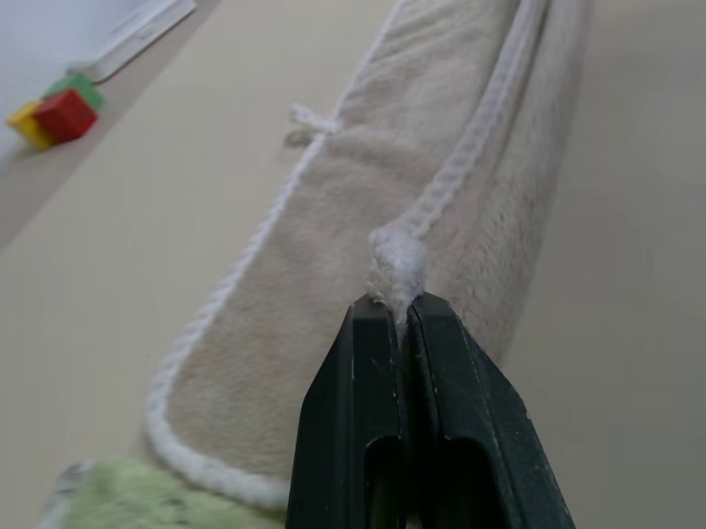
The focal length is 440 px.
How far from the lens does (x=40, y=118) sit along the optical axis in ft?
1.55

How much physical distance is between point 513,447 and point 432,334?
0.02 metres

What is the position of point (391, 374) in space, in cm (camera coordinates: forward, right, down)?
(6.7, 0.6, 1.7)

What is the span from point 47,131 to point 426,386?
22.85 inches

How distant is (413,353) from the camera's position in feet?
0.24

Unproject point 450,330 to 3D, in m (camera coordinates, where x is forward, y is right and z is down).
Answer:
(0.074, 0.016, 0.011)

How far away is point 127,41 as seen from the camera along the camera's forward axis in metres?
0.59

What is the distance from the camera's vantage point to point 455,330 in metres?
0.07

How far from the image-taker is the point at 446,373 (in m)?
0.07

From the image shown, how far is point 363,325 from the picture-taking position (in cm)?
7.6

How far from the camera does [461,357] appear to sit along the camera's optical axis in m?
0.07

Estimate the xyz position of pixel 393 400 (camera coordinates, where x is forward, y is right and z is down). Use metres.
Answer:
(0.062, 0.006, 0.019)

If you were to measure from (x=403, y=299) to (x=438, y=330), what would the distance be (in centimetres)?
1.2

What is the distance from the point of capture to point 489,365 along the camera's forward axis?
6.9 centimetres

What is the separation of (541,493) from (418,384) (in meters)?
0.02

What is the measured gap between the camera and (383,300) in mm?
85
